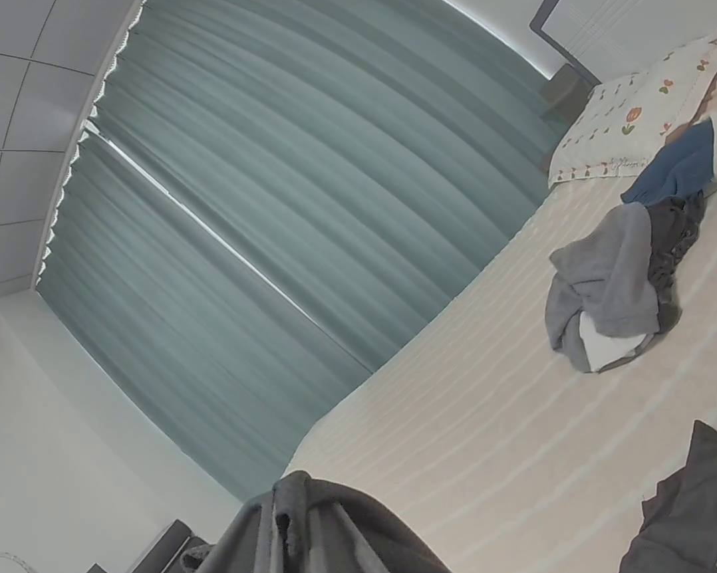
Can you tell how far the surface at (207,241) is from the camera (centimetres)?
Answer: Close to 188.6cm.
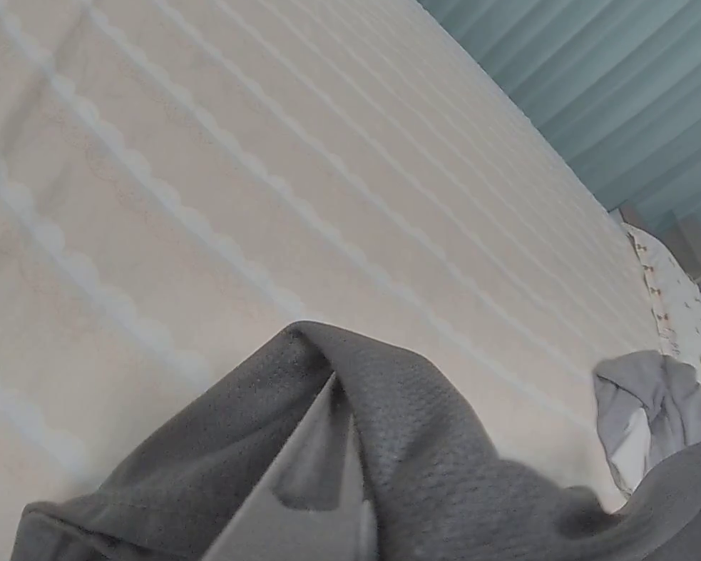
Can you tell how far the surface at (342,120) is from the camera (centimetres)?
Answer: Close to 38.8cm.
